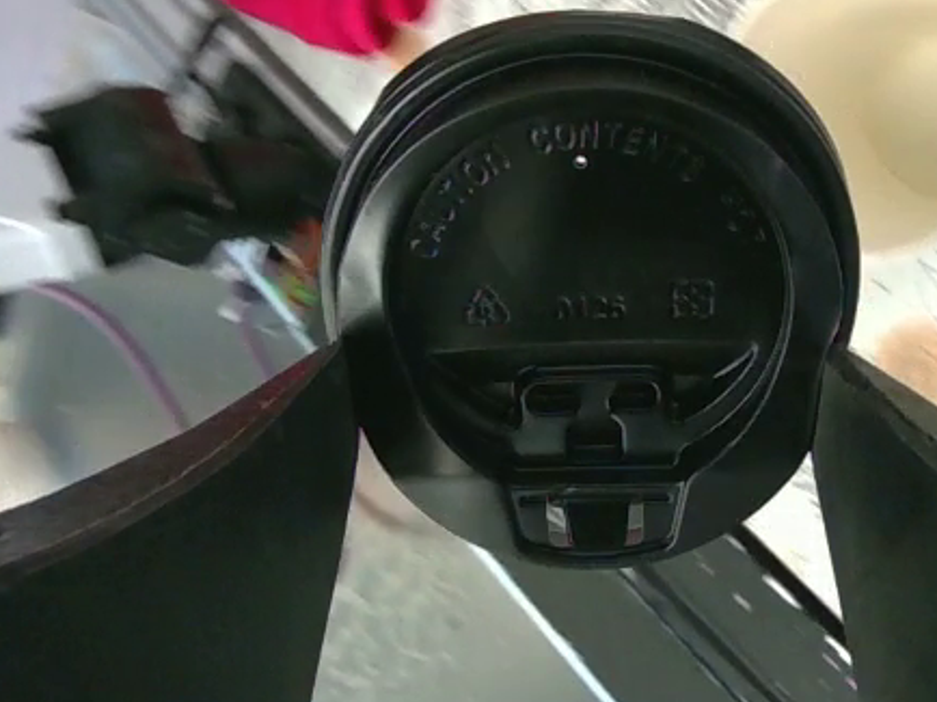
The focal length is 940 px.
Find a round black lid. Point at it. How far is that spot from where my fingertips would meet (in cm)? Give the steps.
Where the fingertips would meet: pixel (584, 367), depth ≈ 14.9 cm
Round black lid: pixel (590, 275), depth ≈ 13.7 cm
Ahead = object depth - fingertip depth = 13.7 - 14.9 = -1.2 cm
Right of the fingertips ≈ 0.1 cm
Down from the fingertips ≈ -1.5 cm
Total distance = sqrt(ahead^2 + right^2 + down^2) = sqrt((-1.2)^2 + 0.1^2 + (-1.5)^2) = 1.9 cm
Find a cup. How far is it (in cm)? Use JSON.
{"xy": [899, 91], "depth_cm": 36.1}
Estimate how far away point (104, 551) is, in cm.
7.3
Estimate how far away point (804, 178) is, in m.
0.133
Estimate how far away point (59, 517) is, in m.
0.081
